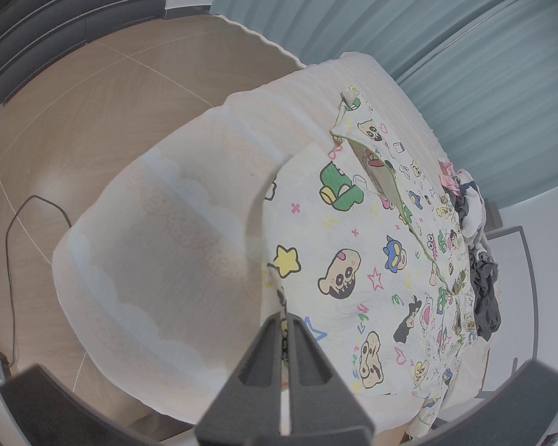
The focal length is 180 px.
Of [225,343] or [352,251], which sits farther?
[352,251]

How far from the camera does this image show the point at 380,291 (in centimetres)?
15.3

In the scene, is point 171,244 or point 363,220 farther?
point 363,220

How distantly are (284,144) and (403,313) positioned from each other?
0.711 ft

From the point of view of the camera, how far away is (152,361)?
0.227 feet

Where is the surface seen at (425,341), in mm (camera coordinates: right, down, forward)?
(204, 168, 177)

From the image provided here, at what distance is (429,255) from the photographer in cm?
23.1

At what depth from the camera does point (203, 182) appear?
0.115 meters

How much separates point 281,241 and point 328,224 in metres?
0.047

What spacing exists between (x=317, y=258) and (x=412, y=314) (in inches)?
6.22

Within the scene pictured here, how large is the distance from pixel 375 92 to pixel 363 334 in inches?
24.17

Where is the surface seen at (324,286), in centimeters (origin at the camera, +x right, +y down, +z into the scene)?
(3.3, 4.7, 12.6)

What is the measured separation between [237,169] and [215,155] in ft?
0.068

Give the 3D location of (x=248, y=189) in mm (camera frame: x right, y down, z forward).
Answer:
(-22, -24, 127)

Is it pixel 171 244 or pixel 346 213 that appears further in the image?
pixel 346 213

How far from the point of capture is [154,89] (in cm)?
54.7

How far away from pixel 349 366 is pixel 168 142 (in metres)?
0.228

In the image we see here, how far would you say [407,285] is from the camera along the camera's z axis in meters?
0.185

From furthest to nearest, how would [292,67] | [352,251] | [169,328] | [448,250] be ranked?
[292,67], [448,250], [352,251], [169,328]

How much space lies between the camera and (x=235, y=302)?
0.097m

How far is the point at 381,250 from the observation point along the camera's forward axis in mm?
173

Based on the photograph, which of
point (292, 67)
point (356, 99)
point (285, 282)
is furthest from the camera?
point (292, 67)

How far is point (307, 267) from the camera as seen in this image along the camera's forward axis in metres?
0.124
